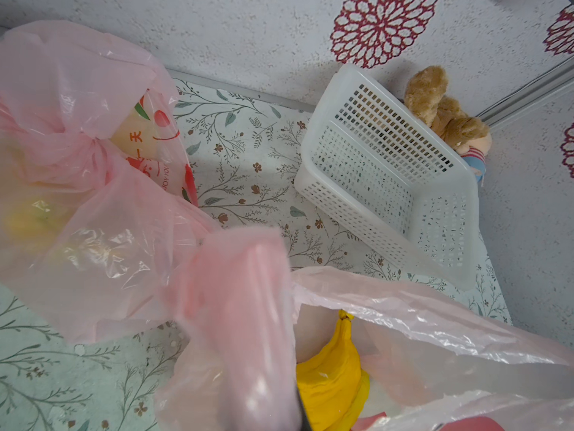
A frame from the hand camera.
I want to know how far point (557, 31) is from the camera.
Roughly 20 in.
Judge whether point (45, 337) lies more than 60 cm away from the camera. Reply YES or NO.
NO.
